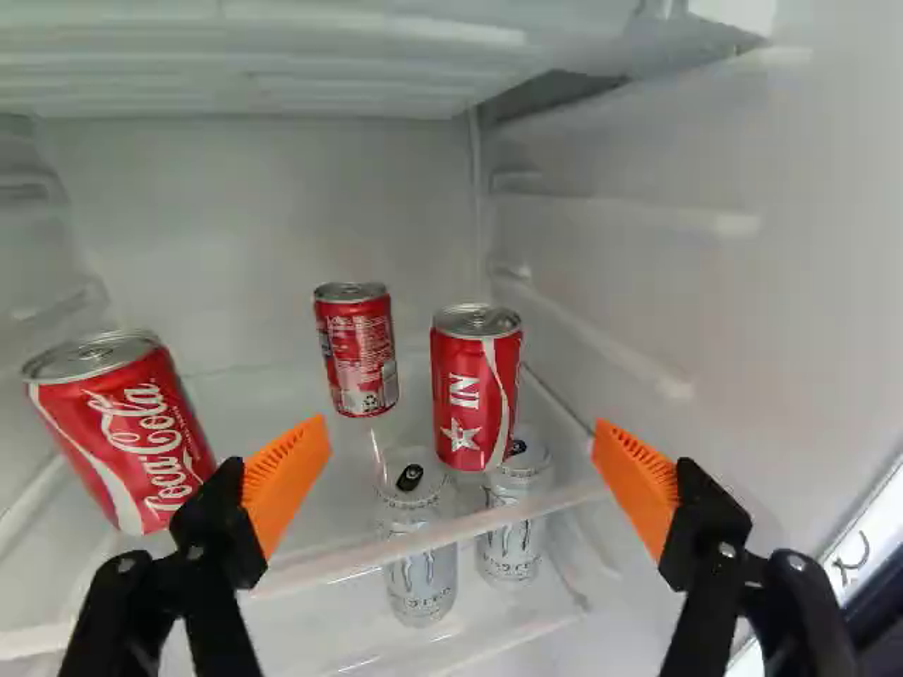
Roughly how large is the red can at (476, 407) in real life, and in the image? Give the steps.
Actual size ≈ 11.0 cm
Opposite edges: (476, 303), (476, 470)
Size in the image = 470 - 303 = 167 px
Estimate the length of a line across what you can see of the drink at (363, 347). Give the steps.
Actual size ≈ 5.3 cm
Opposite edges: (323, 352), (393, 345)
Size in the image = √((393 - 323)² + (352 - 345)²) = 70 px
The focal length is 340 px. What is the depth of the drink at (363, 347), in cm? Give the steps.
Distance from the camera = focal length · actual size / size in the image = 340 · 5.3 / 70 = 25.7 cm
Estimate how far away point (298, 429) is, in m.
0.16
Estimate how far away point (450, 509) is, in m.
0.24
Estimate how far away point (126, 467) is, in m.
0.16
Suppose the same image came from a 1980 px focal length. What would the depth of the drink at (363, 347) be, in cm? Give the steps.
Distance from the camera = focal length · actual size / size in the image = 1980 · 5.3 / 70 = 149.9 cm
